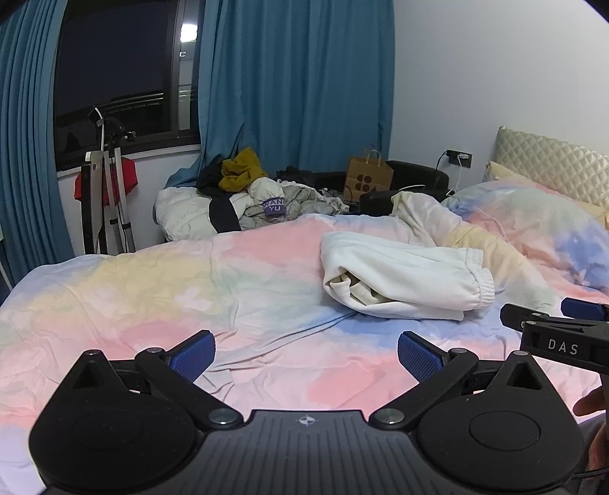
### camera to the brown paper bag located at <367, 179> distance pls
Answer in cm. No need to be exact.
189

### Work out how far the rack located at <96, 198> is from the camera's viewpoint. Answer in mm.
920

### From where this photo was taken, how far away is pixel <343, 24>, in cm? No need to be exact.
154

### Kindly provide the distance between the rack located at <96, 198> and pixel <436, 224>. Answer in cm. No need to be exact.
129

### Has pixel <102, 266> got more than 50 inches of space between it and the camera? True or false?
false

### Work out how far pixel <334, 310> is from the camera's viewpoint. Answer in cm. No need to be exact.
53

